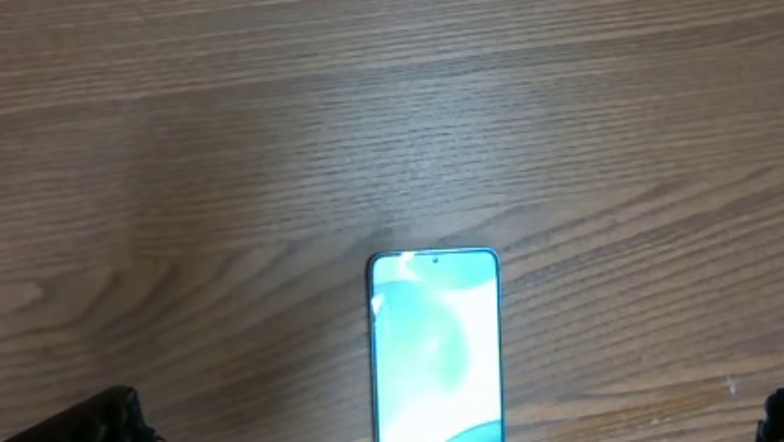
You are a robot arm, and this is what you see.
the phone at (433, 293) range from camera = 34 centimetres
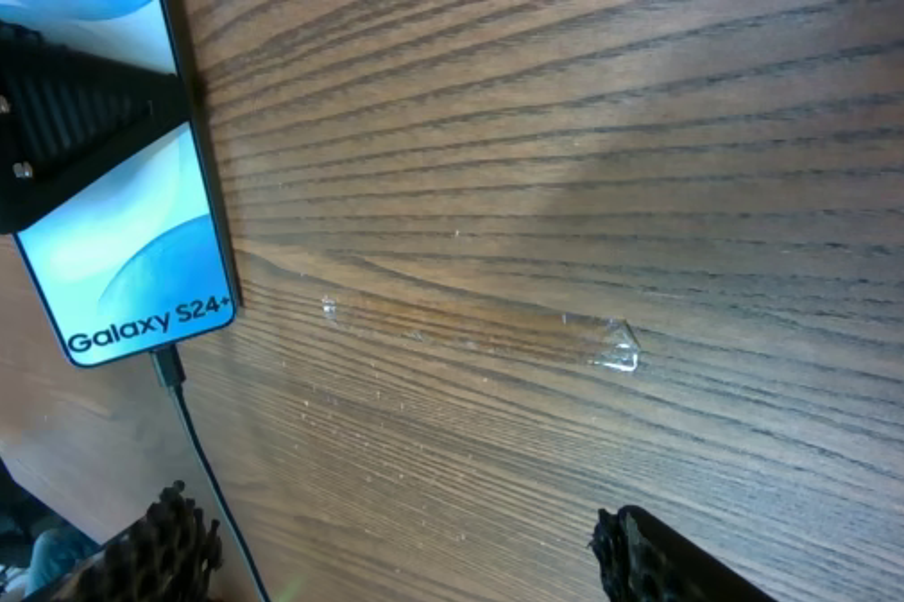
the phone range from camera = 25 centimetres
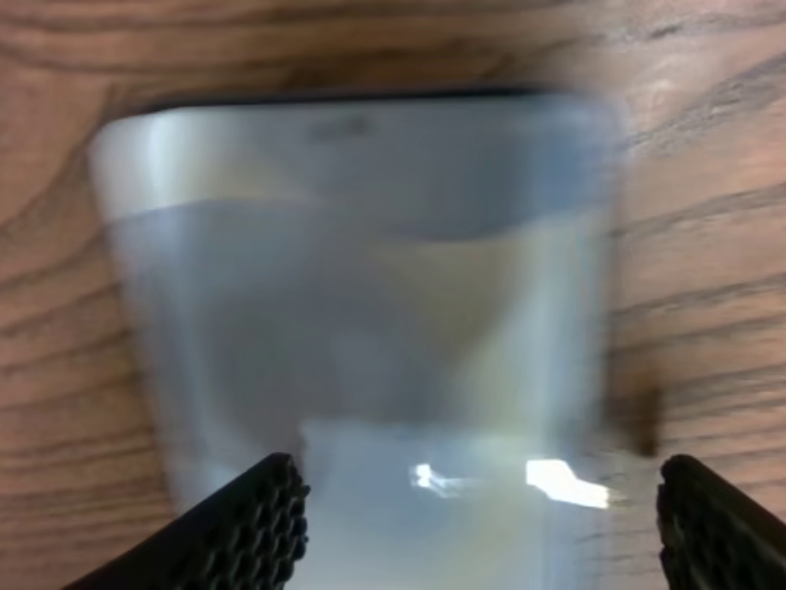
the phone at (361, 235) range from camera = 9 centimetres
